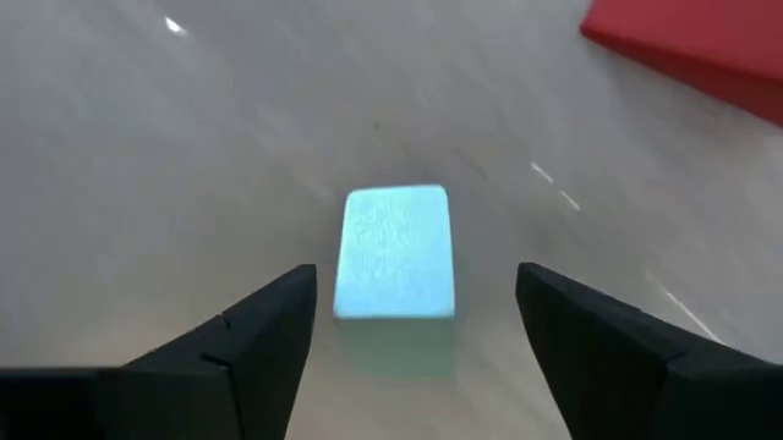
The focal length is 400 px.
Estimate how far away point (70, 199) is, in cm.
14.1
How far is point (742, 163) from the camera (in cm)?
11.3
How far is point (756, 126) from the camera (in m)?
0.11
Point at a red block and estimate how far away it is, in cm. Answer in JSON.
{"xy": [697, 49], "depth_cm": 9.6}
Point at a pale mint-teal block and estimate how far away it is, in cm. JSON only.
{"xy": [397, 249], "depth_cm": 11.4}
